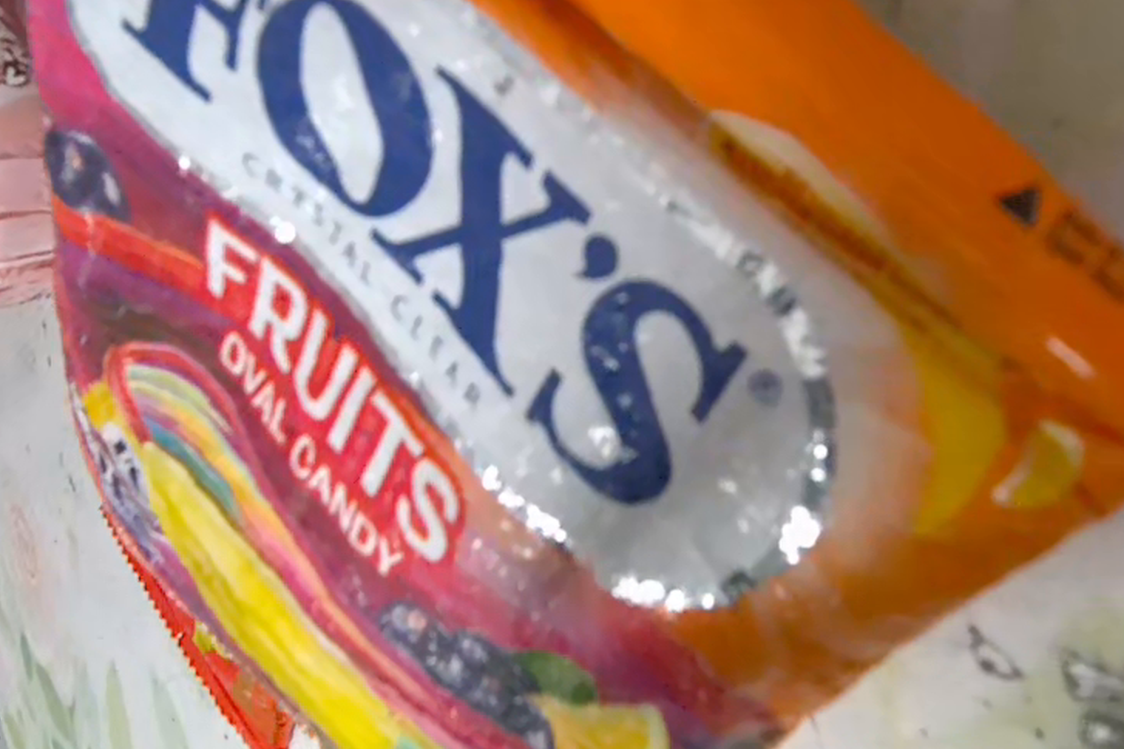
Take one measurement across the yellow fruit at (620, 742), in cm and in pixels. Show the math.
Actual span ≈ 1.2 cm
Edge pixels: (553, 737), (669, 746)
Apparent span = √((669 − 553)² + (746 − 737)²) = 116 px
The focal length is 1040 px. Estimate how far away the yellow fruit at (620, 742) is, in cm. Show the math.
Depth = focal length × actual span / apparent span = 1040 × 1.2 / 116 = 10.8 cm
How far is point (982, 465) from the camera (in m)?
0.075
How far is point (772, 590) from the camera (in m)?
0.085
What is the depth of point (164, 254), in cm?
11.8
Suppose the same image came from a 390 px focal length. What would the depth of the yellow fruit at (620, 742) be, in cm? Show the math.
Depth = focal length × actual span / apparent span = 390 × 1.2 / 116 = 4.0 cm
